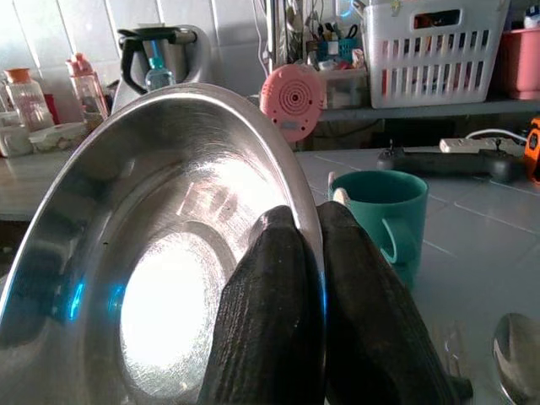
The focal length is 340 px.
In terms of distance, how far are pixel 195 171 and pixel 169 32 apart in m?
0.913

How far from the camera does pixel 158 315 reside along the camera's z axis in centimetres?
15.2

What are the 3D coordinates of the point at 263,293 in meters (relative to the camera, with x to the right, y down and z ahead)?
(-0.001, 0.017, 0.061)

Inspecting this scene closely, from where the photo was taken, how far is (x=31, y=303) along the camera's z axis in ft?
0.524

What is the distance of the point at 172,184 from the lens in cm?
16.8

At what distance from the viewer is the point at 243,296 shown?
0.063m

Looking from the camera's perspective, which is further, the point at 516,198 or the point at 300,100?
the point at 300,100

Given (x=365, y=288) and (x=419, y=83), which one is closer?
(x=365, y=288)

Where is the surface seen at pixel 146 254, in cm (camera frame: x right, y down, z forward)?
(-6.2, 2.8, 17.0)

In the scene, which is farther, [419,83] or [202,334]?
[419,83]

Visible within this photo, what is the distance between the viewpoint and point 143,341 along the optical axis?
153 mm

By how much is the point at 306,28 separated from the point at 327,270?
3.297 feet

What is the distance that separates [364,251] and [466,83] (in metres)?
0.730

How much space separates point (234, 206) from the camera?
5.52 inches

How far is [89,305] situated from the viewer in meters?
0.171

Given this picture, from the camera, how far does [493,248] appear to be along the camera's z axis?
1.173ft

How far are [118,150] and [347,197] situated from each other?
17.0 cm

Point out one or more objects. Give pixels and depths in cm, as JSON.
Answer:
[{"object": "spoon", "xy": [516, 343], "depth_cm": 21.9}]
